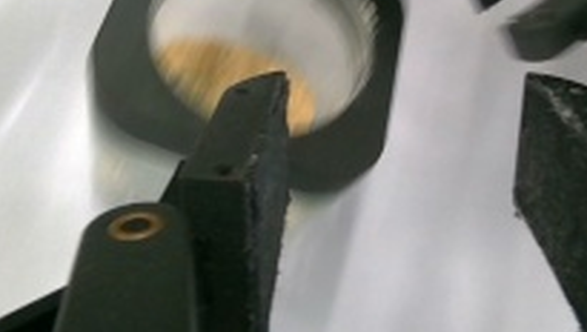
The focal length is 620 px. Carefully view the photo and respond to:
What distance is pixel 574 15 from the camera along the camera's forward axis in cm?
15.7

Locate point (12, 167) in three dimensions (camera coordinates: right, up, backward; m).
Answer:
(-0.091, 0.000, -0.209)

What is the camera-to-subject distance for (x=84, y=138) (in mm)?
218

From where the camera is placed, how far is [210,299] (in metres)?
0.08

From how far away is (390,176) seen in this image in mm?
245

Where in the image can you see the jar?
(259, 30)

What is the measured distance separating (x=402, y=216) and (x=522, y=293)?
0.189 ft

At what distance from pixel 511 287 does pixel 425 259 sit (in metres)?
0.04

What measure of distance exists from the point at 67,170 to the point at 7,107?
30 mm

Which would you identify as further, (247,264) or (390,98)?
(390,98)

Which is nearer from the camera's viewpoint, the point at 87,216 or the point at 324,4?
the point at 324,4

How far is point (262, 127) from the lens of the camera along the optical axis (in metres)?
0.09

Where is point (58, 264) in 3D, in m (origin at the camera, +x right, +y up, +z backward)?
(-0.073, -0.030, -0.203)

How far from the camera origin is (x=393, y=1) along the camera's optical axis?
173mm

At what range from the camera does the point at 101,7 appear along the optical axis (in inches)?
9.32

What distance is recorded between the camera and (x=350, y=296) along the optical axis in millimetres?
224

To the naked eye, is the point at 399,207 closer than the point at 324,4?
No
